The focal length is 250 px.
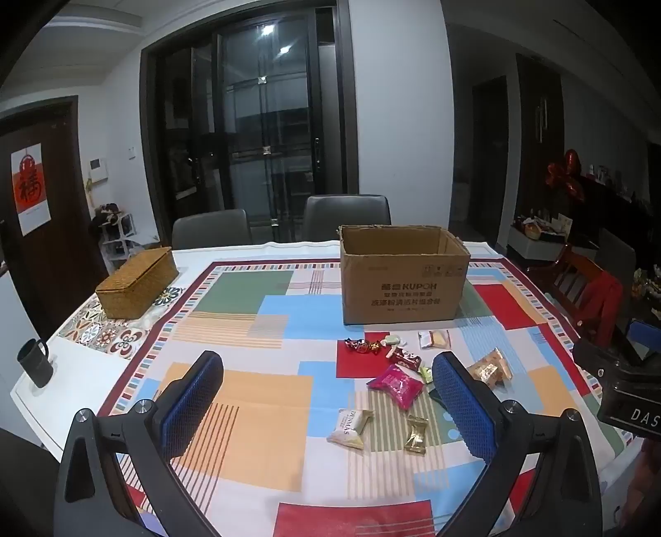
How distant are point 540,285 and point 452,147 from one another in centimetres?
95.6

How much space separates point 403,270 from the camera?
0.41 meters

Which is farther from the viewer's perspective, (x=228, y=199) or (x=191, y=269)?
(x=228, y=199)

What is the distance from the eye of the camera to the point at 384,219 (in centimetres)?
103.5

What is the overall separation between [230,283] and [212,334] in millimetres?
208

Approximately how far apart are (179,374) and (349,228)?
0.44 metres

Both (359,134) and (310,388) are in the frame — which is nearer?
(310,388)

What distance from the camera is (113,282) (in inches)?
19.79

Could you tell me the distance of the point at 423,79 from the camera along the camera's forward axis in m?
1.04

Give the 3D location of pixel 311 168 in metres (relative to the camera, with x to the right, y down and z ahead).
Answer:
(-0.100, -0.705, 1.481)

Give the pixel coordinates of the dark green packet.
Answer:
[434,394]

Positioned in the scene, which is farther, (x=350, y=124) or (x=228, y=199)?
(x=228, y=199)

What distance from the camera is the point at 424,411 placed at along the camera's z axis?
1.001ft

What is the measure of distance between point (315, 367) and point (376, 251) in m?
0.29

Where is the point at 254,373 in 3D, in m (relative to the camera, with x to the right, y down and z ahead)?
(-0.119, 0.151, 0.382)

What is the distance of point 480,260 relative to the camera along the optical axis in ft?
2.28

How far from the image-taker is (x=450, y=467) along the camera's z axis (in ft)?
0.73

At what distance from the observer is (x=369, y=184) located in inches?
55.49
